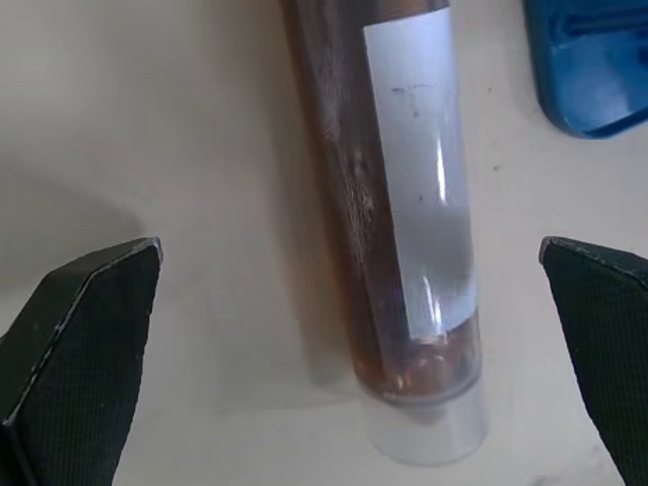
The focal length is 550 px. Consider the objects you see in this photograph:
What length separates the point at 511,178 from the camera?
0.138 meters

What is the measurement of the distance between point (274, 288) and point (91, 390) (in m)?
0.056

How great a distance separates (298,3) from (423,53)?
0.022 m

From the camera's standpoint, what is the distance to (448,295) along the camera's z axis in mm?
110

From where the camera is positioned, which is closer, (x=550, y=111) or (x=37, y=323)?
(x=37, y=323)

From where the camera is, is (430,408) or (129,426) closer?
(129,426)

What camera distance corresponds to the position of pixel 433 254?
0.344ft

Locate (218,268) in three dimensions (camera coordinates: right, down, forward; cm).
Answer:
(-2.2, 0.5, 11.6)

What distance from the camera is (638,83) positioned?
0.131 metres

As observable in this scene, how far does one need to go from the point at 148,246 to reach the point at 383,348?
0.167 ft

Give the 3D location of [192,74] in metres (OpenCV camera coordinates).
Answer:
(-0.025, -0.032, 0.101)

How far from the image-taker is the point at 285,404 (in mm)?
134

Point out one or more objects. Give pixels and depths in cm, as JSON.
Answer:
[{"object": "tube", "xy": [391, 178], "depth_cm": 9.7}]

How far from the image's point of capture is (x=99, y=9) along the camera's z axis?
0.301 ft

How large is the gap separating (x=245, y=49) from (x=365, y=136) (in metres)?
0.030

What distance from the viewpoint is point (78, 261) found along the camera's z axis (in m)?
0.081

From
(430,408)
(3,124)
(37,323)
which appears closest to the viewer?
(37,323)

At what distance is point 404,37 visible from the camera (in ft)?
0.287
